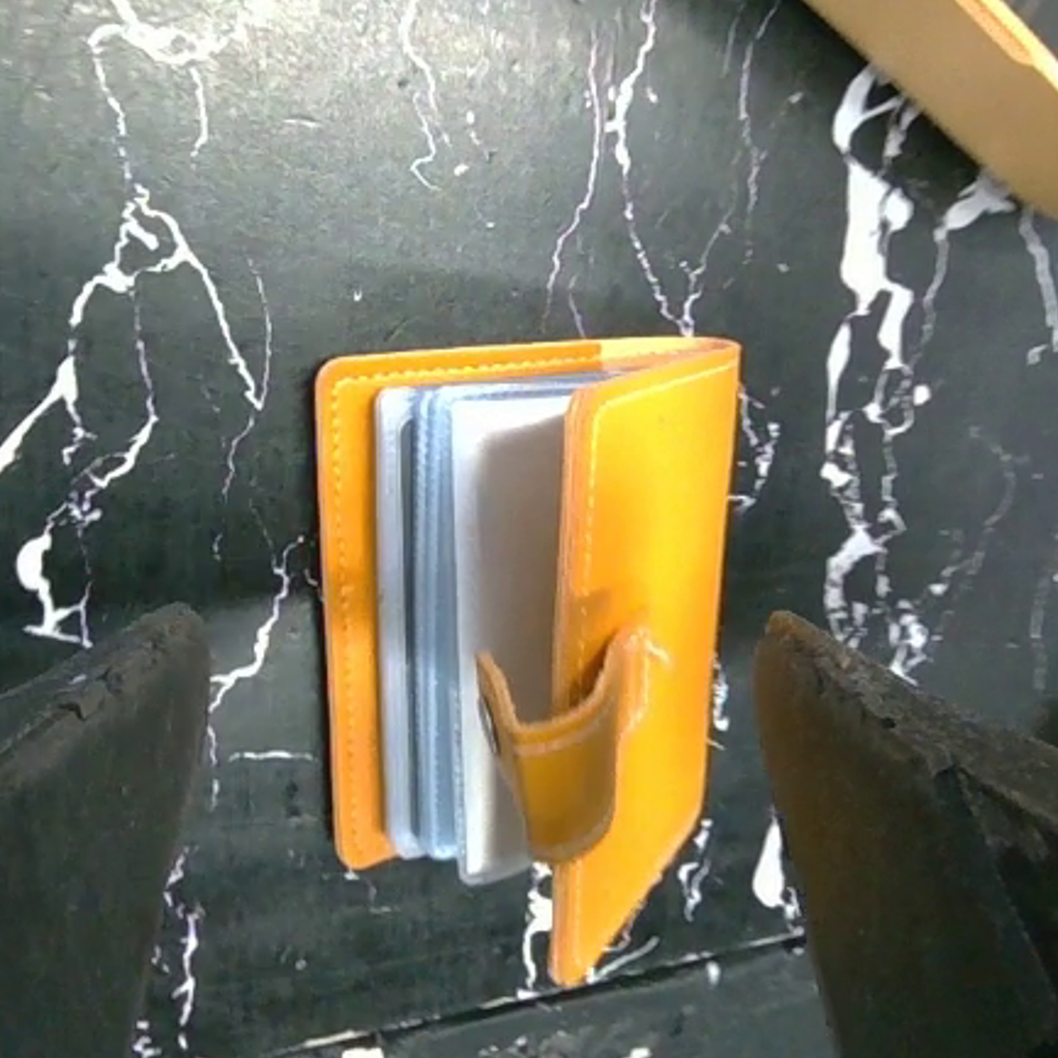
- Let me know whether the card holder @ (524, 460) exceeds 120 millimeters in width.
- Nope.
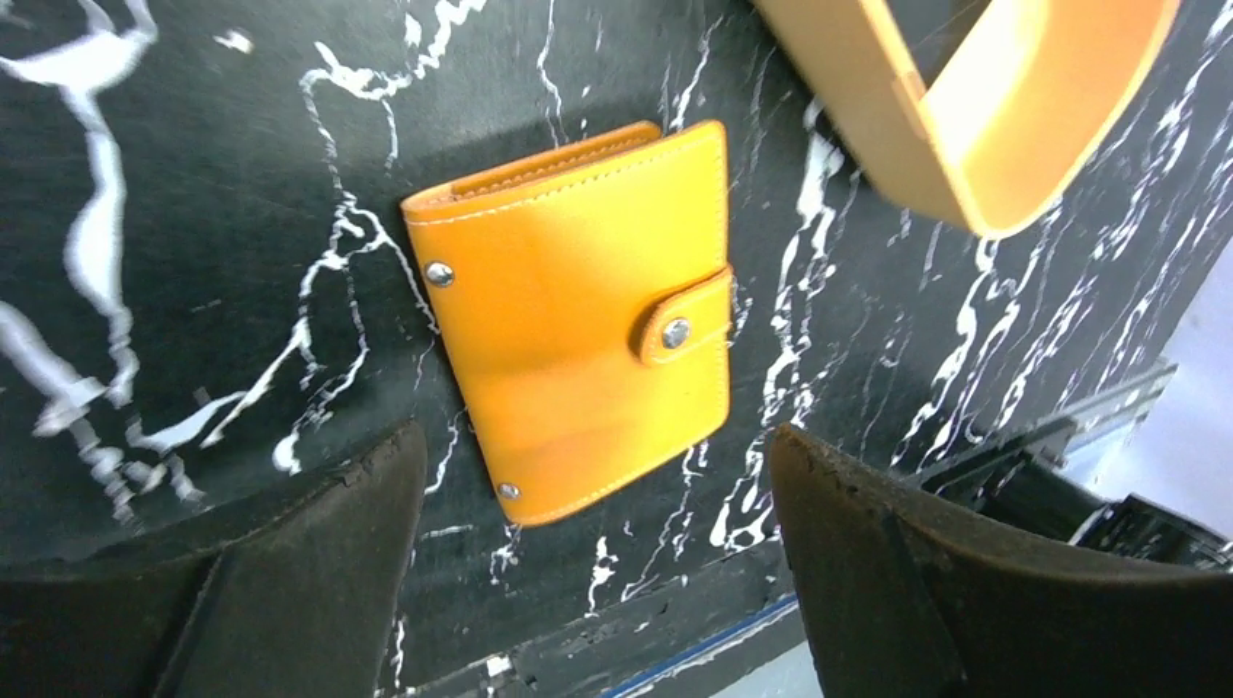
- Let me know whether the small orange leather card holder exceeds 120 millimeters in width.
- Nope.
